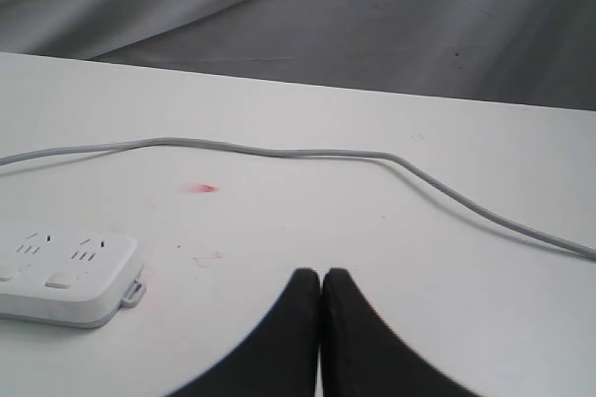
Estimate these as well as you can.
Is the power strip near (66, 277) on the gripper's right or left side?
My answer: left.
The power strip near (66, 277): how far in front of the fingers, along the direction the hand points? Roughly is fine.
Still 19 cm.
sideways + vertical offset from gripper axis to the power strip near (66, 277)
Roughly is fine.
It's 17 cm to the left and 9 cm down in the gripper's frame.
